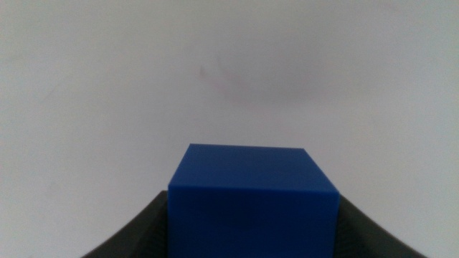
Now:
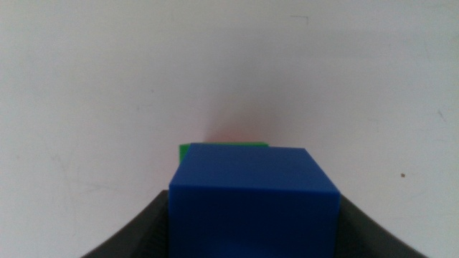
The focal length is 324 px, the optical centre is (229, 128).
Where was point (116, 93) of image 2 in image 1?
out of view
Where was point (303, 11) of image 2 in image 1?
out of view
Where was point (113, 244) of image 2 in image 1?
on the gripper
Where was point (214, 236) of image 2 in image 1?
moved
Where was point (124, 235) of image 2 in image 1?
on the gripper
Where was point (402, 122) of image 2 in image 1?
[24, 169]
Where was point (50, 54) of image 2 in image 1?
out of view
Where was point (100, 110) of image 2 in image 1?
out of view
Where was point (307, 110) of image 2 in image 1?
out of view
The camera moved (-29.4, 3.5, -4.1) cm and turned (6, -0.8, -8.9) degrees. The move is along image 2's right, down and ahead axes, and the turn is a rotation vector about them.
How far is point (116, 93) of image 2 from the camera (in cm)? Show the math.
Match in image 1: out of view, so can't triangulate
Estimated depth ~ 26.9 cm
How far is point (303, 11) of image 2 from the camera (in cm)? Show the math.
Match in image 1: out of view, so can't triangulate
Estimated depth ~ 27.1 cm
